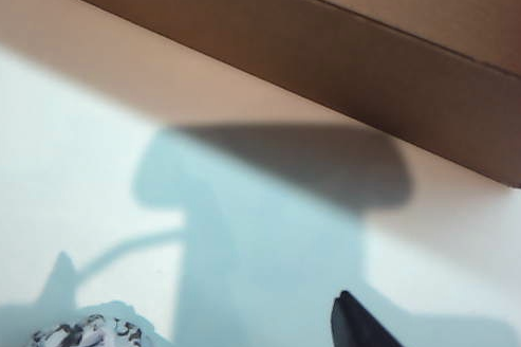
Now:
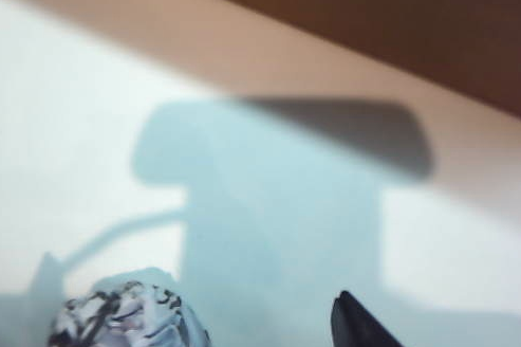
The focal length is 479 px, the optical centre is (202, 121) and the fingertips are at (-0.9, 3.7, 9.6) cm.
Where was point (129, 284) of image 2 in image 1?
[91, 317]
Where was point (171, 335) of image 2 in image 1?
out of view
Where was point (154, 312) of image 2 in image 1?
[113, 343]
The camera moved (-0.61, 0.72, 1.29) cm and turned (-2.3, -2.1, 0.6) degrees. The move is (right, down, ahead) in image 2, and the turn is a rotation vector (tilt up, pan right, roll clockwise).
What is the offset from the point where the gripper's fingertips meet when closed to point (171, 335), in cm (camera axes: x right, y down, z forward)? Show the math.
Same point in image 1: out of view, so can't triangulate
Depth by eye ≈ 11.3 cm
Right of the camera = (x − centre x) × depth ÷ focal length = (171 − 202) × 11.3 ÷ 479 = -0.7 cm
Down from the camera = (y − centre y) × depth ÷ focal length = (335 − 121) × 11.3 ÷ 479 = 5.0 cm
Offset = (right, down, depth) − fingertips = (-0.7, 5.0, 11.3) − (-0.9, 3.7, 9.6) = (0.2, 1.3, 1.7) cm
Between the fingers? no
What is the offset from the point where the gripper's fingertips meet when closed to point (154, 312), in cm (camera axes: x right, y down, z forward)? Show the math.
Same point in image 1: (113, 343)
Lens distortion: small
With the camera's turn undone = (113, 343) rotated by (2.3, 2.1, -0.6) degrees = (135, 320)
Parallax in x = 135 − 154 = -19 px
Pixels from centre = 135 − 202 = -67 px
Depth = (focal length × move right − pixels from centre × move ahead) ÷ parallax = (479 × (-0.61) − (-67) × 1.29) ÷ (-19) = (-292.19 − (-86.43)) ÷ (-19) = -205.76 ÷ (-19) = 10.8 cm
Right of the camera = (x − centre x) × depth ÷ focal length = (154 − 202) × 10.8 ÷ 479 = -1.1 cm
Down from the camera = (y − centre y) × depth ÷ focal length = (312 − 121) × 10.8 ÷ 479 = 4.3 cm
Offset = (right, down, depth) − fingertips = (-1.1, 4.3, 10.8) − (-0.9, 3.7, 9.6) = (-0.2, 0.6, 1.2) cm
Between the fingers? maybe
